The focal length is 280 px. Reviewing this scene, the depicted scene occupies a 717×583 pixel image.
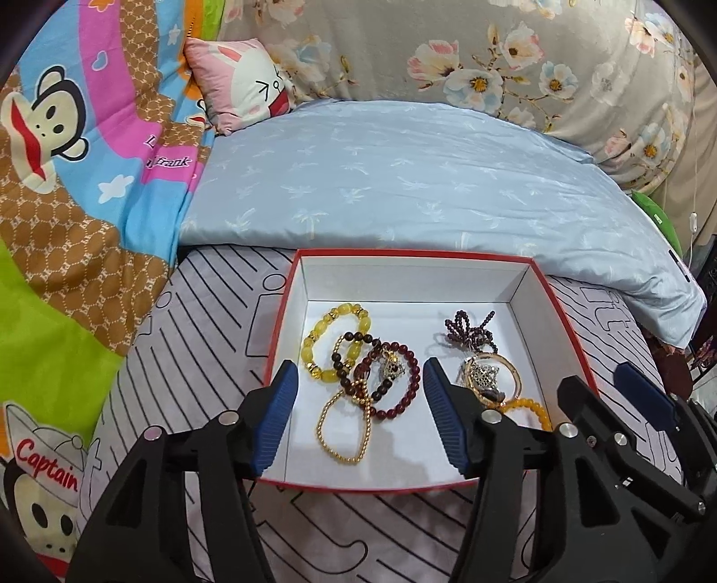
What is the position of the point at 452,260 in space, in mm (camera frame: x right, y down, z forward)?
(84, -28, 236)

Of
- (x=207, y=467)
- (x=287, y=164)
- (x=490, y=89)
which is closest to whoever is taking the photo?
(x=207, y=467)

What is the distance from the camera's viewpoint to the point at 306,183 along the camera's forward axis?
14.74 inches

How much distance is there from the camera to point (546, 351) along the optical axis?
0.668 feet

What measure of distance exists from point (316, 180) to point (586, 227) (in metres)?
0.476

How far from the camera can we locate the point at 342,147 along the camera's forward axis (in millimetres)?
493

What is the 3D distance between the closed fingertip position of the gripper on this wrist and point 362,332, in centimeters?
11.1

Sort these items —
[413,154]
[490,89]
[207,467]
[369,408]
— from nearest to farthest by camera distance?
[207,467] < [369,408] < [413,154] < [490,89]

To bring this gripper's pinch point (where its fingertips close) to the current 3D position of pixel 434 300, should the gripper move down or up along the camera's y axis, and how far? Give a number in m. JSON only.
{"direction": "up", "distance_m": 0.025}

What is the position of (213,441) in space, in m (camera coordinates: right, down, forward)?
(-0.040, 0.042, 0.061)

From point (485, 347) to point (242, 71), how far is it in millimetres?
868

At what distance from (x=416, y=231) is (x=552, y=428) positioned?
24.7 centimetres

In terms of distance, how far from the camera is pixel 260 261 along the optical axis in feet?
1.016

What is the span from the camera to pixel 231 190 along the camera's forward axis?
365mm

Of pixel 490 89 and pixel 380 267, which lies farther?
pixel 490 89

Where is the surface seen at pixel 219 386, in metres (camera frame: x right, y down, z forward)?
(-0.118, 0.081, 0.203)

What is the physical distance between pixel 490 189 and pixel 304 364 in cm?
39.5

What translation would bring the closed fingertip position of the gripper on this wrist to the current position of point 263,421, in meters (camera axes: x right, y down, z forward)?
(-0.029, 0.005, -0.056)

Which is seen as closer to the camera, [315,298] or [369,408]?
[369,408]

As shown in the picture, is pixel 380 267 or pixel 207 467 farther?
pixel 380 267

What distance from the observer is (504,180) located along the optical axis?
1.436 feet

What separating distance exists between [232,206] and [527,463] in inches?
15.38

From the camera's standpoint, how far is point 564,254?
29.1 cm

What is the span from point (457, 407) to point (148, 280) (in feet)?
1.184

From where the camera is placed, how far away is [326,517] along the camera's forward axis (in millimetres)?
140

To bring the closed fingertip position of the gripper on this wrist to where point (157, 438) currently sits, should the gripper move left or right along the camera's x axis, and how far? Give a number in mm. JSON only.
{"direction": "left", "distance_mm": 59}

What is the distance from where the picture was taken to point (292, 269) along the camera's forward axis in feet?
0.709
